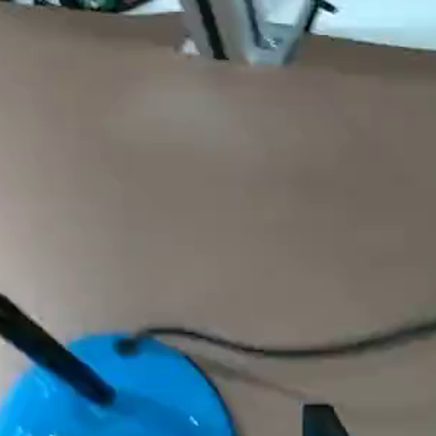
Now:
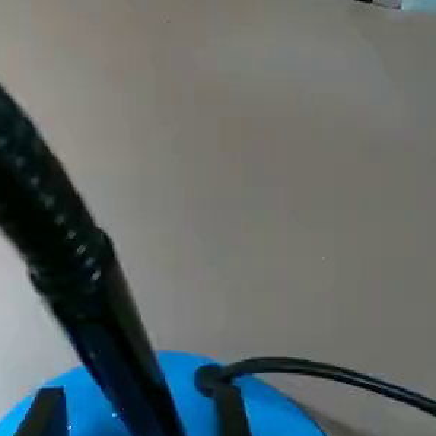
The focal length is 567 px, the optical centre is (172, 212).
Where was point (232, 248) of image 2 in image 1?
[139, 260]
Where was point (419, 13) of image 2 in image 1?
[260, 64]
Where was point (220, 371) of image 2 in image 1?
[128, 343]
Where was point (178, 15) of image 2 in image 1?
[94, 86]
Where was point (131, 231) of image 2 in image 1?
[74, 257]
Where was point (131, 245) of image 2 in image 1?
[75, 267]
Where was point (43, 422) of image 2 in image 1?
on the gripper
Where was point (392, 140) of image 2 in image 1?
[242, 167]
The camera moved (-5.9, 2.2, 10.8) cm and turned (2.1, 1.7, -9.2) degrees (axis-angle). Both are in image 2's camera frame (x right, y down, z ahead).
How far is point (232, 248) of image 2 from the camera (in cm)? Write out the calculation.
Same point in image 1: (139, 260)
Lens distortion: small
With the camera's turn undone = (139, 260) rotated by (-2.1, -1.7, 9.2) degrees = (113, 274)
Shift in x = 113 - 232 = -119 px
Pixels from centre = 113 - 172 = -59 px
Depth = (focal length * move right - pixels from centre * move ahead) / shift = (567 * (-5.9) - (-59) * 10.8) / (-119) = (-3345.3 - (-637.2)) / (-119) = -2708.1 / (-119) = 22.8 cm
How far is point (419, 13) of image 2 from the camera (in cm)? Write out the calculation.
Same point in image 1: (260, 64)
Lens distortion: small
With the camera's turn undone = (260, 64) rotated by (-2.1, -1.7, 9.2) degrees = (263, 101)
Shift in x = 263 - 419 = -156 px
Pixels from centre = 263 - 172 = 91 px
Depth = (focal length * move right - pixels from centre * move ahead) / shift = (567 * (-5.9) - 91 * 10.8) / (-156) = (-3345.3 - 982.8) / (-156) = -4328.1 / (-156) = 27.7 cm
